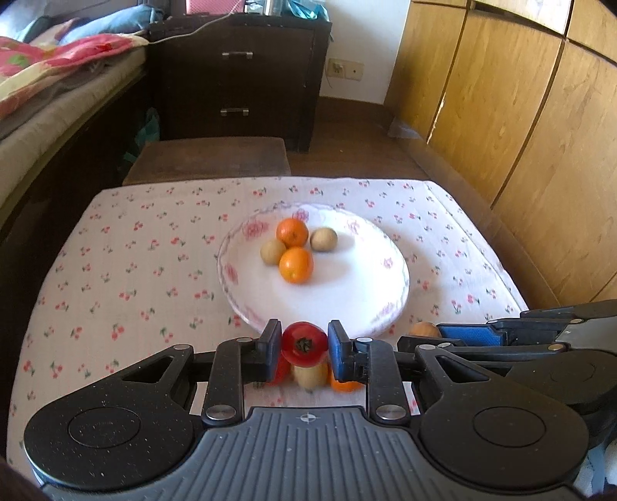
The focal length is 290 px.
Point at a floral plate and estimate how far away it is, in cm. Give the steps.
Pixel: (386, 308)
Endpoints: (216, 260), (409, 276)
Size in pixels = √((409 − 216)² + (276 − 260)²) = 194 px
Real size ≈ 18.6 cm
Depth = focal length × real size / size in pixels = 290 × 18.6 / 194 = 27.8 cm
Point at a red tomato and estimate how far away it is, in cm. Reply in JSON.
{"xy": [304, 344], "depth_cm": 13.7}
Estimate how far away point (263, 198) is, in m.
0.386
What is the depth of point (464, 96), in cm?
75.9
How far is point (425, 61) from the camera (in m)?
0.895
